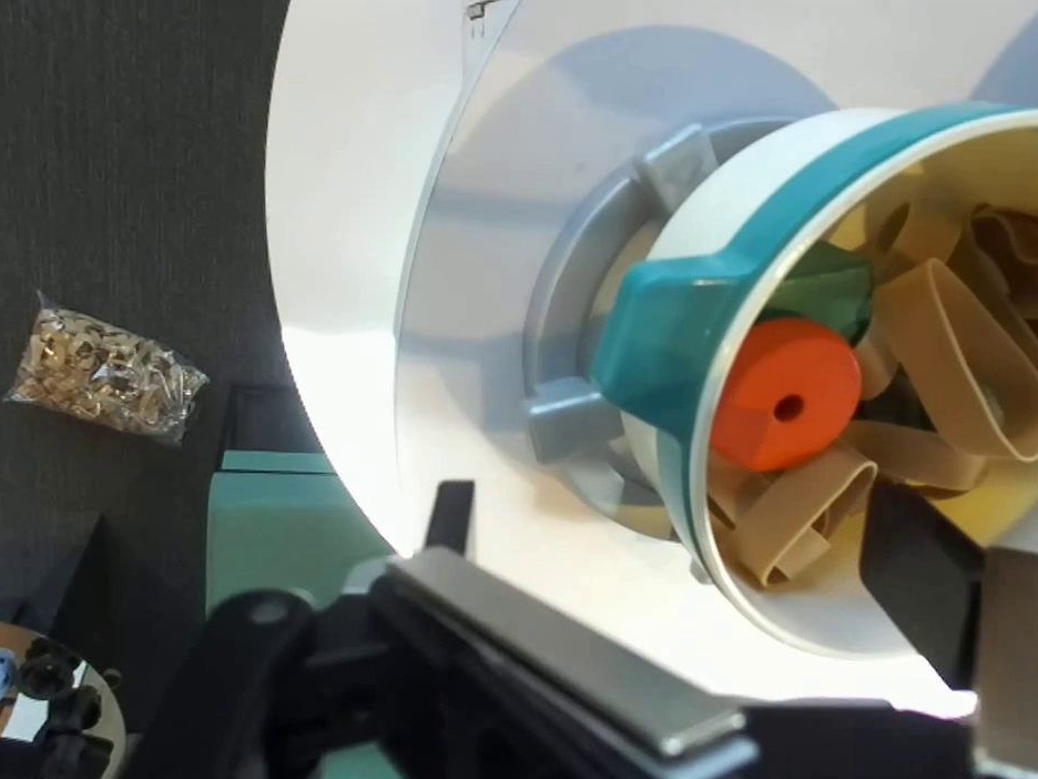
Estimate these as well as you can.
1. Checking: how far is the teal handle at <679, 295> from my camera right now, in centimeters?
~14.8 cm.
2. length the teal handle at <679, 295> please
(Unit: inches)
~1.2 in.
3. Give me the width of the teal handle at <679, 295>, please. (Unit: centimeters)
~2.0 cm.
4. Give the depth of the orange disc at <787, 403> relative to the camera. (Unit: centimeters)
~18.1 cm.
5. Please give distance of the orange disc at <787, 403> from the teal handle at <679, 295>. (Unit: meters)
~0.050 m.
